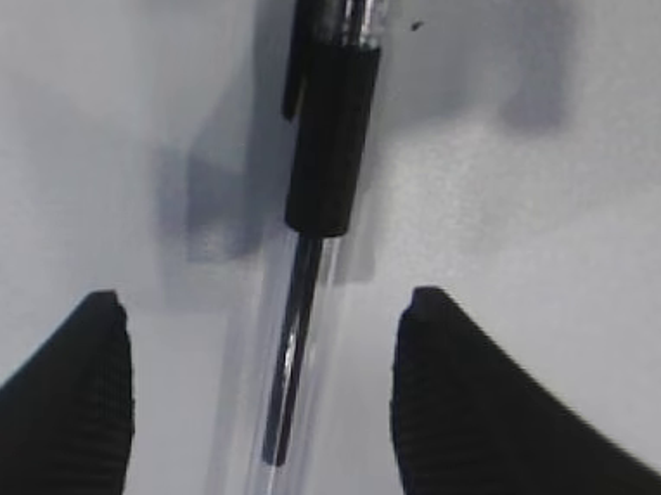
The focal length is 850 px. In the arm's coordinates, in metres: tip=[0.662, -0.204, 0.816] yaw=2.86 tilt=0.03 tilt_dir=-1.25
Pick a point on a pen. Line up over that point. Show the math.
Pen: pixel (331, 153)
Where the gripper would land: (257, 240)
Gap right in the image ≈ 0.011 m
Gap up in the image ≈ 0.017 m
Image right, in the arm's axes = (cos(yaw), sin(yaw)) = (cos(2.86), sin(2.86)) = (-0.961, 0.278)
Image up, in the arm's axes = (-sin(yaw), cos(yaw)) = (-0.278, -0.961)
Move = gap right × image right + gap up × image up = 0.011 × (-0.961, 0.278) + 0.017 × (-0.278, -0.961) = (-0.015, -0.013) m
Target = tip + move = (0.662, -0.204) + (-0.015, -0.013) = (0.647, -0.217) m
Distance to move = √((-0.015)² + (-0.013)²) = 0.01985 m
Lined up to begin with (within 0.02 m)? 0.01985 < 0.02, so yes
